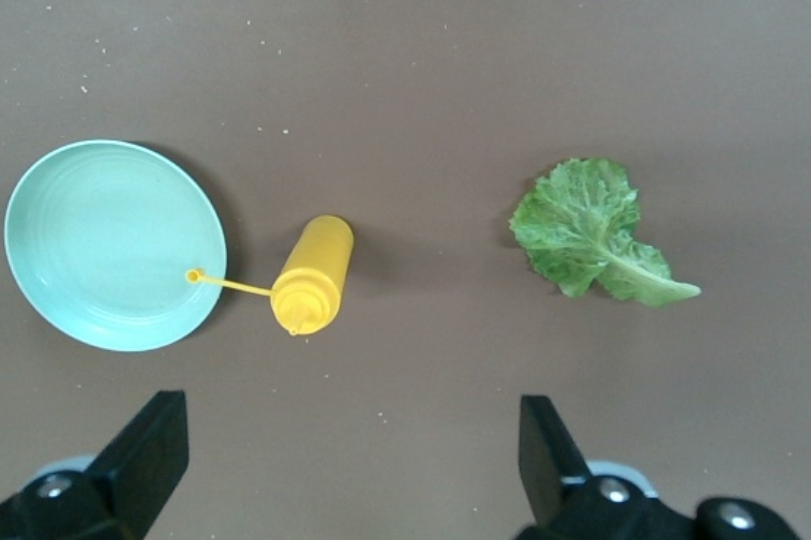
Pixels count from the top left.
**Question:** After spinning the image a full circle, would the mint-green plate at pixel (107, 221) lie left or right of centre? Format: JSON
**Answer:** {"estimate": "left"}

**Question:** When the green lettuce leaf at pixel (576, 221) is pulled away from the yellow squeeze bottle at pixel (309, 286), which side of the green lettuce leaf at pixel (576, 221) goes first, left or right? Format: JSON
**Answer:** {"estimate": "right"}

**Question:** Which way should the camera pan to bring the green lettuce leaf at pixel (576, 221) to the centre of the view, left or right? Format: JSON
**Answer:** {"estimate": "right"}

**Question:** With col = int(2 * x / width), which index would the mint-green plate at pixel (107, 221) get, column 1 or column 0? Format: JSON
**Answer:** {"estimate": "column 0"}

